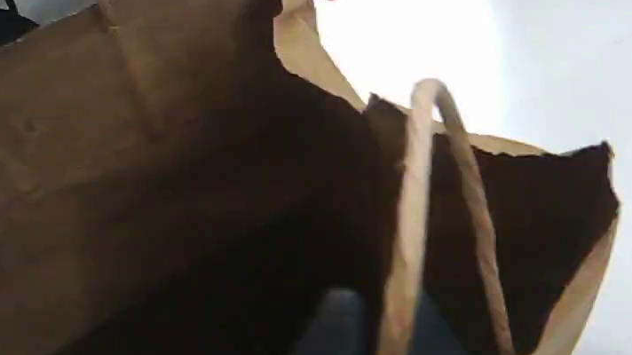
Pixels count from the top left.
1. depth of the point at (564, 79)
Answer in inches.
24.8 inches.
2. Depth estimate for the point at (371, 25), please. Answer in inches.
Around 27.1 inches.
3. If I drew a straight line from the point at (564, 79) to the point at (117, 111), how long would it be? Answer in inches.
Close to 16.2 inches.
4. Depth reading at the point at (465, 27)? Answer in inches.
That's 26.8 inches.
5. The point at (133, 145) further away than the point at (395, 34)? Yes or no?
no
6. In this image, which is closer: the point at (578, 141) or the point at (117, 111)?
The point at (117, 111) is nearer the lens.
